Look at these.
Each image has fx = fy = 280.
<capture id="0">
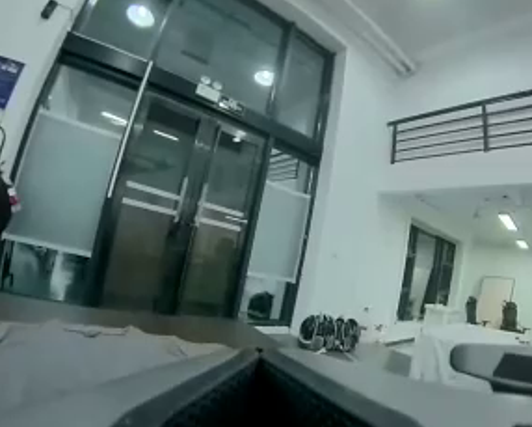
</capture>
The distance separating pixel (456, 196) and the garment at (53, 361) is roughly 4.99 meters.
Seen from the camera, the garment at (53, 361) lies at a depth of 0.42 meters.
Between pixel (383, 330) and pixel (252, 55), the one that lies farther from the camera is pixel (383, 330).
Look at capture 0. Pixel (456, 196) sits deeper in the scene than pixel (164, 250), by 1.19 meters.
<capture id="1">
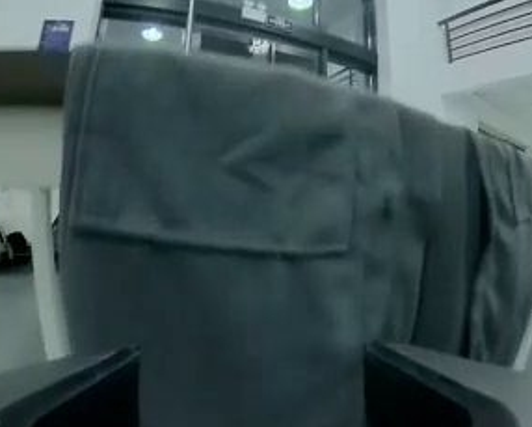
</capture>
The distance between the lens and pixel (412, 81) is 3.47 meters.
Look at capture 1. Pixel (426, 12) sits 3.52 meters from the camera.
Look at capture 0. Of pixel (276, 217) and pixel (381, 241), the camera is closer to pixel (276, 217).
